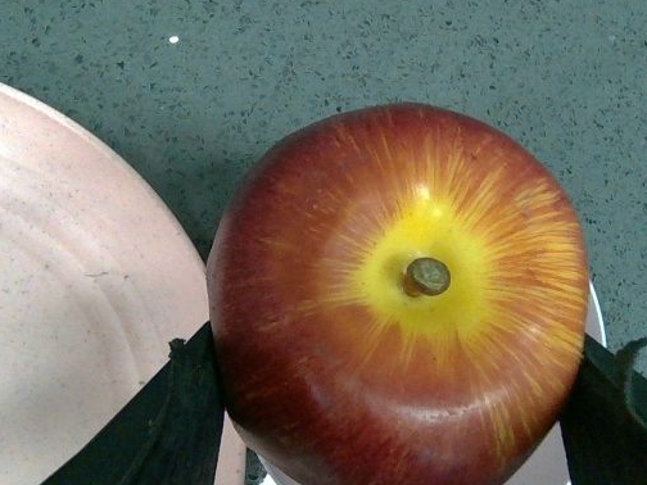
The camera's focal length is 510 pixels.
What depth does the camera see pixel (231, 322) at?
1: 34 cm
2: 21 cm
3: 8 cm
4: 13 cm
3
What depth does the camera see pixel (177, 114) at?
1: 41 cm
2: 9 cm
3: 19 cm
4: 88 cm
3
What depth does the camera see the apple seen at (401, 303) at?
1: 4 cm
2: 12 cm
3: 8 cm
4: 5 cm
3
